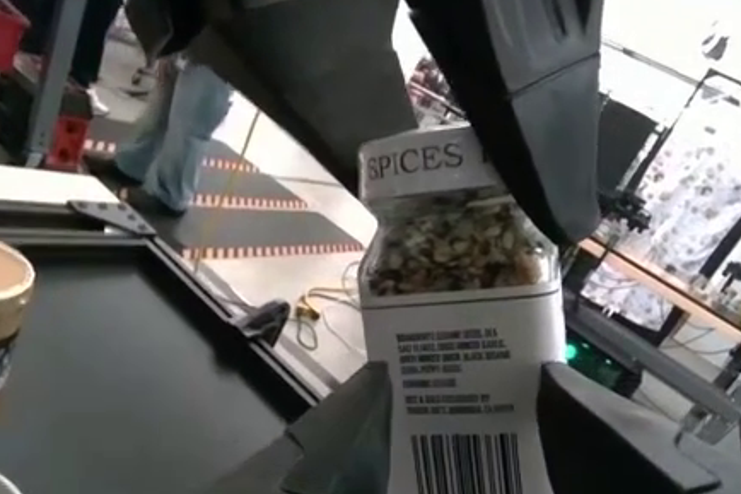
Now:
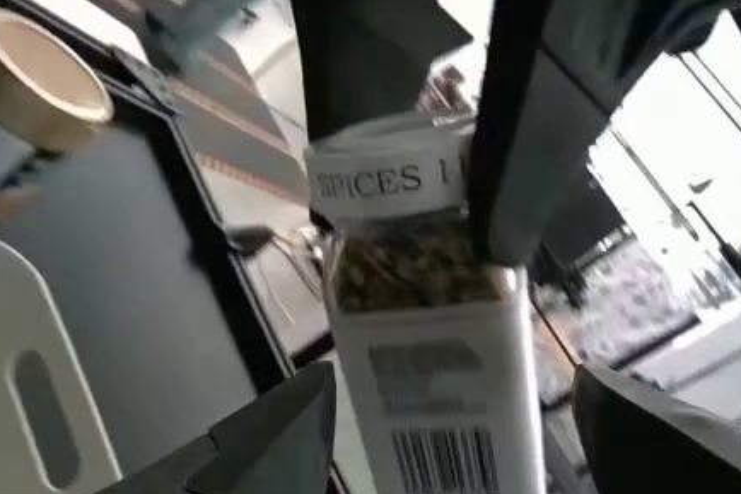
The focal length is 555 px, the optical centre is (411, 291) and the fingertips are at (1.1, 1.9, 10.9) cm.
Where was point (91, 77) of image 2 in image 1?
[10, 254]
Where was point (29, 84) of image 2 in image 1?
out of view
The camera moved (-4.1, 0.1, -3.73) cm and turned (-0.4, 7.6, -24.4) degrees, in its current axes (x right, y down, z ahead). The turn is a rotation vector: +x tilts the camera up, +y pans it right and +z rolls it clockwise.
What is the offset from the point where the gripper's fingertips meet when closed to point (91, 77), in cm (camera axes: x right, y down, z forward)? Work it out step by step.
Same point in image 1: (10, 254)
Lens distortion: small
Without the rotation = (10, 254) rotated by (0.4, -7.6, 24.4) degrees = (-53, 49)
Parallax in x = -53 − 91 = -144 px
Pixels from centre = -53 − 411 = -464 px
Depth = (focal length × move right − pixels from centre × move ahead) / parallax = (555 × (-4.1) − (-464) × (-3.73)) / (-144) = (-2275.5 − 1730.72) / (-144) = -4006.22 / (-144) = 27.8 cm
Right of the camera ≈ -16.3 cm
Down from the camera ≈ -10.9 cm
From the fingertips = (right, down, depth) − fingertips = (-16.3, -10.9, 27.8) − (1.1, 1.9, 10.9) = (-17.4, -12.8, 16.9) cm
Between the fingers? no
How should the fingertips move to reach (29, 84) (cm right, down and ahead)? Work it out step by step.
Same point in image 1: out of view, so can't triangulate
Depth ≈ 23.0 cm
Right of the camera ≈ -16.1 cm
Down from the camera ≈ -8.7 cm
From the fingertips = (right, down, depth) − fingertips = (-16.1, -8.7, 23.0) − (1.1, 1.9, 10.9) = (-17.2, -10.6, 12.1) cm
Between the fingers? no
